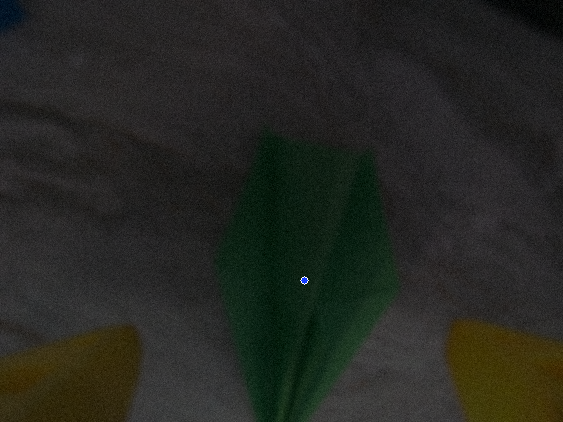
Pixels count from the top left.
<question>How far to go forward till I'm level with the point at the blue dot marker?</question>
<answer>4.0 inches</answer>
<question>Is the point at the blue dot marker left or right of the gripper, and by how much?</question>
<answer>Right 0.3 inches</answer>
